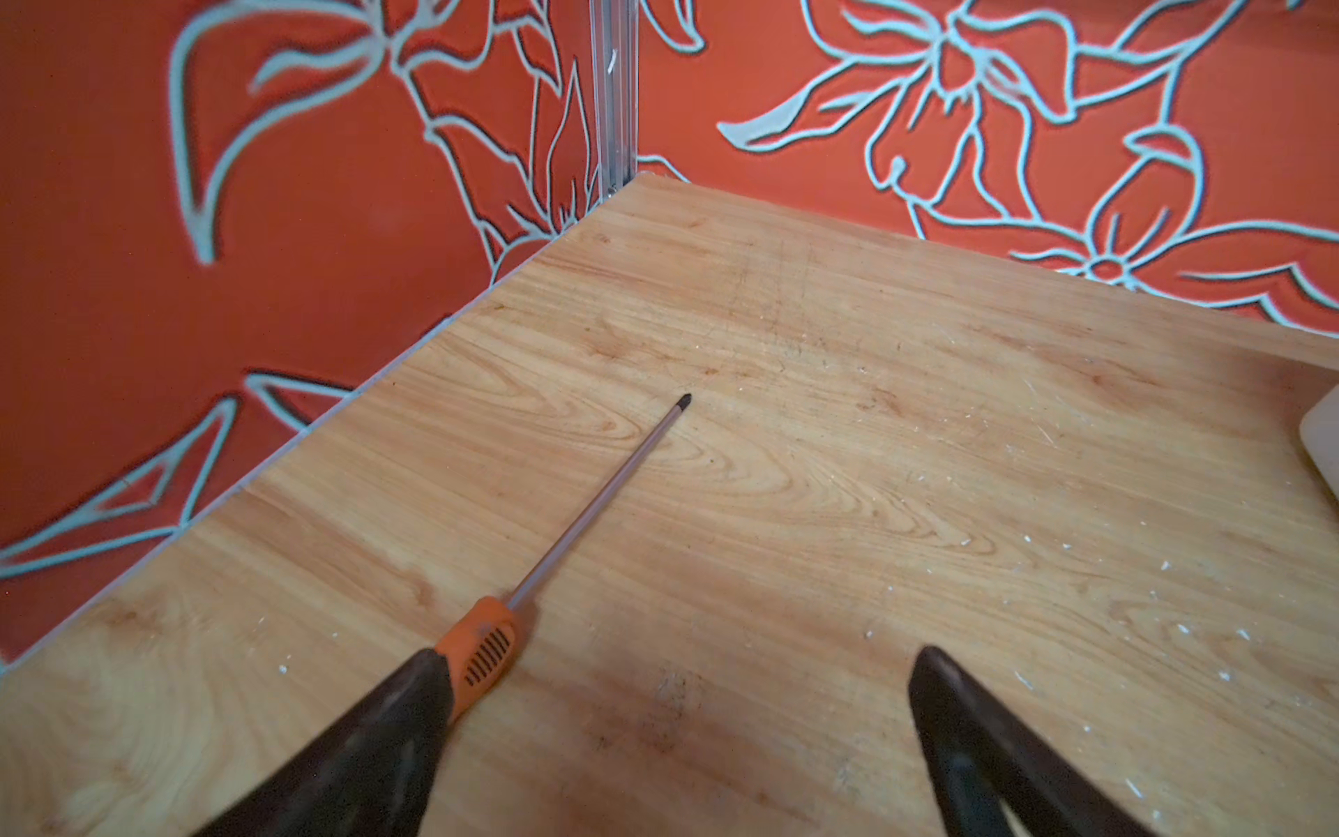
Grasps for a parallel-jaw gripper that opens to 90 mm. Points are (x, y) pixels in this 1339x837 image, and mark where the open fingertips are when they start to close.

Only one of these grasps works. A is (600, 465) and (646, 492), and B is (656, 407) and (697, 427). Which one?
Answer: A

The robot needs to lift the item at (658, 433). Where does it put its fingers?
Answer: [[602, 465], [646, 491]]

